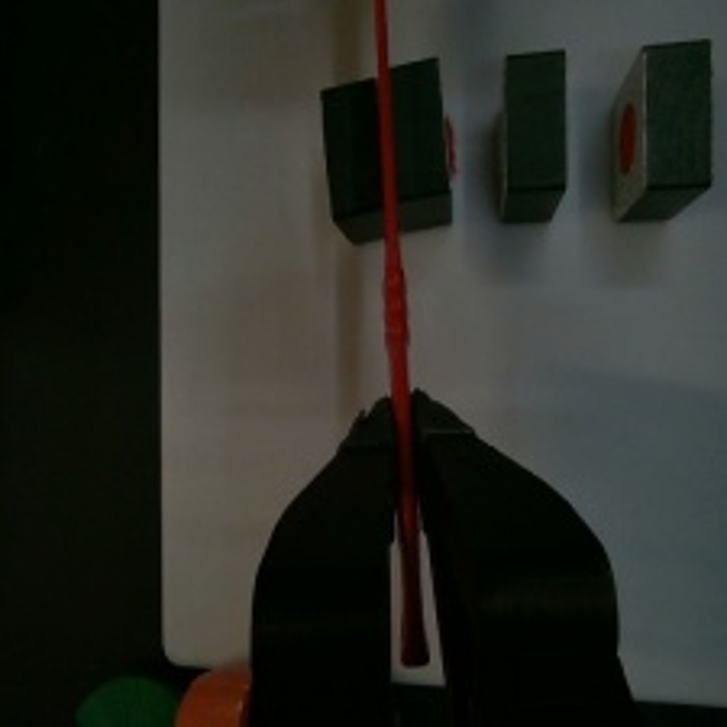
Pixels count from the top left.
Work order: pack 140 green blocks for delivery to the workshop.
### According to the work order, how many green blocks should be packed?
140 green blocks

### the depth at the surface at (331, 421) in centimeters?
20.2 centimeters

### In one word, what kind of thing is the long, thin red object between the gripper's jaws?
Stick

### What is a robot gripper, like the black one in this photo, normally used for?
It is used to grasp and move objects.

### Based on this photo, what's the distance between the point at (130, 722) and the surface at (369, 386) in centimeters?
13.9 centimeters

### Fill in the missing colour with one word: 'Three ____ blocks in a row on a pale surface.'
Green

